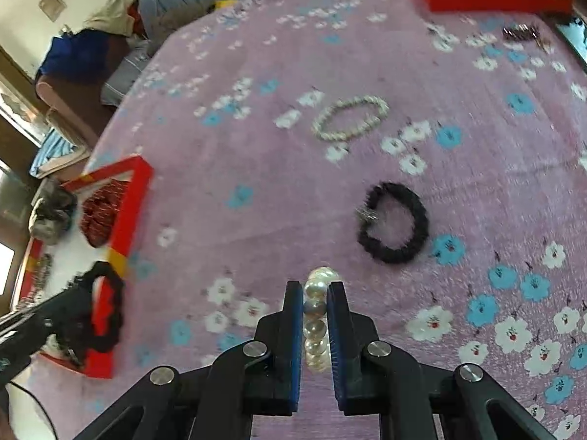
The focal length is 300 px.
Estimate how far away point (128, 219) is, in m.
0.294
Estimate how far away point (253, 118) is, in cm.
31.8
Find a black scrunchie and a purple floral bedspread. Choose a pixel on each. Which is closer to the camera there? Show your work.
Black scrunchie: pixel (398, 190), depth ≈ 21.2 cm
Purple floral bedspread: pixel (558, 272), depth ≈ 14.7 cm
Compare the depths: 14.7 < 21.2
Answer: purple floral bedspread
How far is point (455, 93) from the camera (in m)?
0.242
